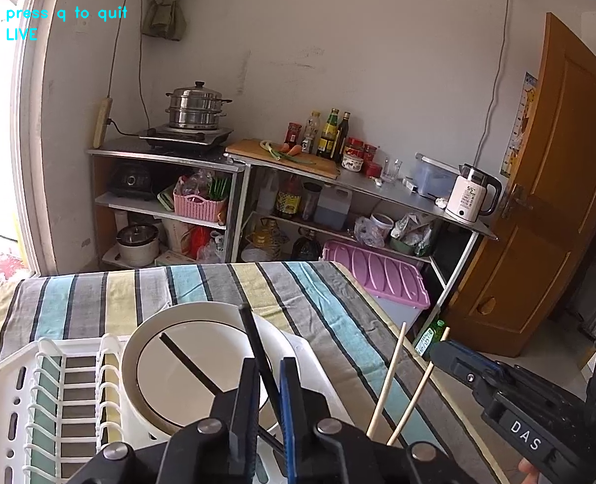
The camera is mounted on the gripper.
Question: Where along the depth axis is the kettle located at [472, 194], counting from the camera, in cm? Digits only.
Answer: 110.6

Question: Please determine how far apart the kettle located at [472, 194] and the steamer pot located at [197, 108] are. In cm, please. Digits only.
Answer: 119.7

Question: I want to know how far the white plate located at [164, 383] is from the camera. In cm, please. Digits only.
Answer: 21.5

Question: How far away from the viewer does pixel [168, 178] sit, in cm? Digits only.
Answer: 131.7

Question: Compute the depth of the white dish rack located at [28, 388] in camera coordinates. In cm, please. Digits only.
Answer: 19.8

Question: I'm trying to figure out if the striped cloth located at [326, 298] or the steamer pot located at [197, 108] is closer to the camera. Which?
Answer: striped cloth

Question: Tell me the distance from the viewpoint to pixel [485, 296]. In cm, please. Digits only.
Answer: 140.0

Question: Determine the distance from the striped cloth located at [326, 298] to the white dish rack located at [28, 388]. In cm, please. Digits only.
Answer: 44.2

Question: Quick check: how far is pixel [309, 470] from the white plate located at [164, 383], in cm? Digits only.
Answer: 20.3

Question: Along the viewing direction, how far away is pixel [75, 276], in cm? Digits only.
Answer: 37.7

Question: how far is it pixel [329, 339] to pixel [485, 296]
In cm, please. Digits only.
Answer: 139.3

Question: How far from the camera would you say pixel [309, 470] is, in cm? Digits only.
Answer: 5.9

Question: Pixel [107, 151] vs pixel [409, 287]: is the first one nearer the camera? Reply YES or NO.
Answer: YES

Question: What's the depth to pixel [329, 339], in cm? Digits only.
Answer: 40.7

